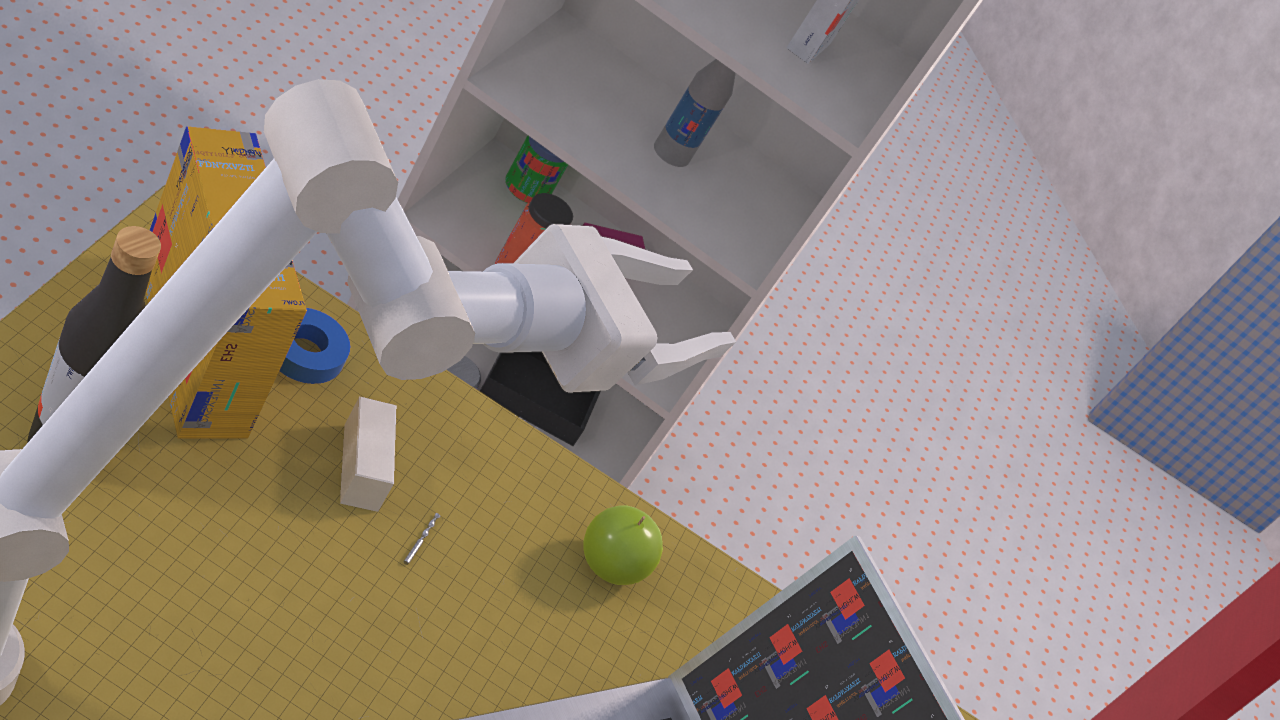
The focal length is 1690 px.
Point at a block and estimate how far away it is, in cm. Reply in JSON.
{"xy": [368, 454], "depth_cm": 138.4}
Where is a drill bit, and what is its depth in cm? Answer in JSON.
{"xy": [420, 540], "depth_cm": 139.7}
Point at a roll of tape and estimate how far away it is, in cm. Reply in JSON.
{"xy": [323, 360], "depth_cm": 146.1}
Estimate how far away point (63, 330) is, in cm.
121.4
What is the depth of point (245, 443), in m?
1.389
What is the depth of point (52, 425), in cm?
98.3
